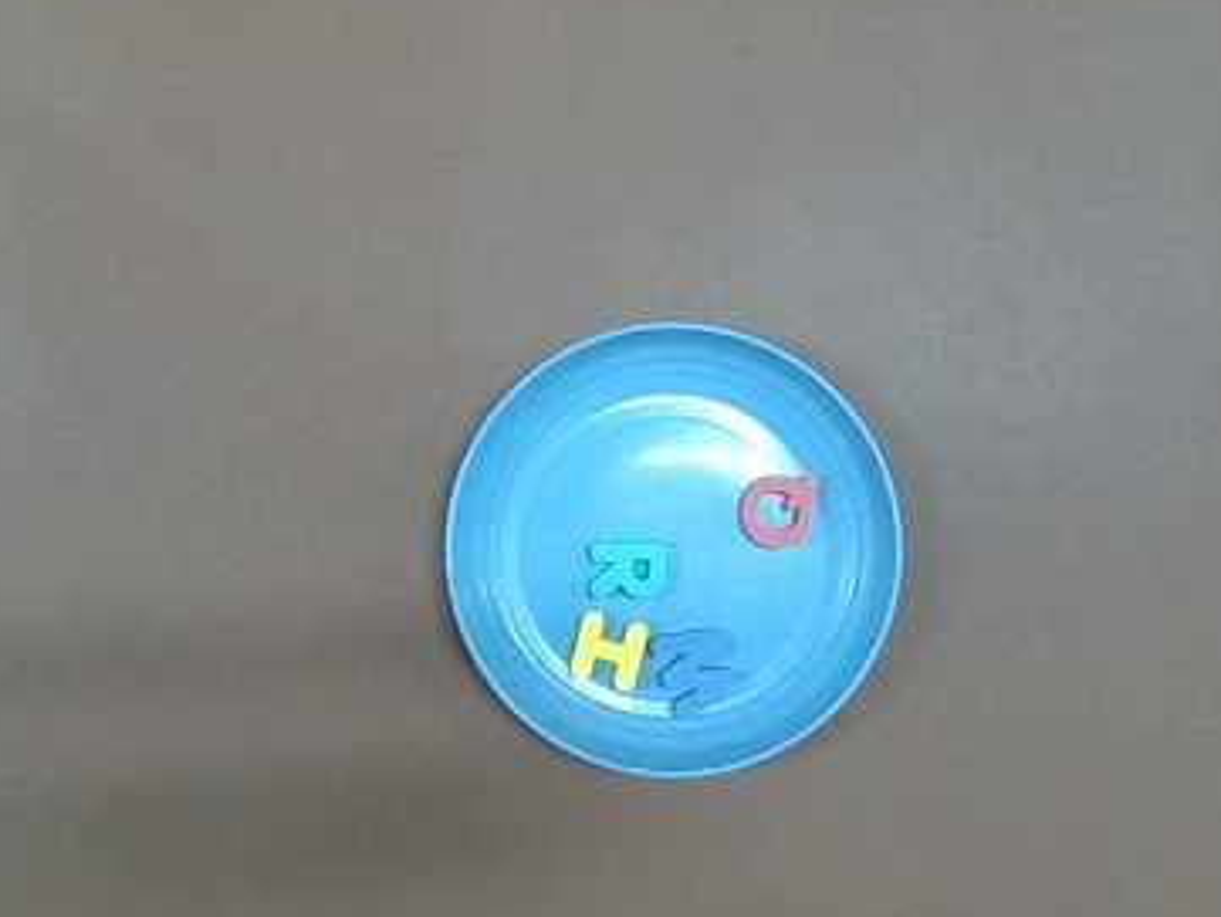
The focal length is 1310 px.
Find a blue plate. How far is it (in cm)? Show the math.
Position in the image: (678, 546)
Endpoints: (448, 551), (901, 551)
Size in pixels = 901 - 448 = 453 px
Real size ≈ 19.7 cm
Depth = focal length * real size / size in pixels = 1310 * 19.7 / 453 = 57.0 cm
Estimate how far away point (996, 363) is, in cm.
58.0
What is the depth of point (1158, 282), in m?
0.57
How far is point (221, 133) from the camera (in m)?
0.59
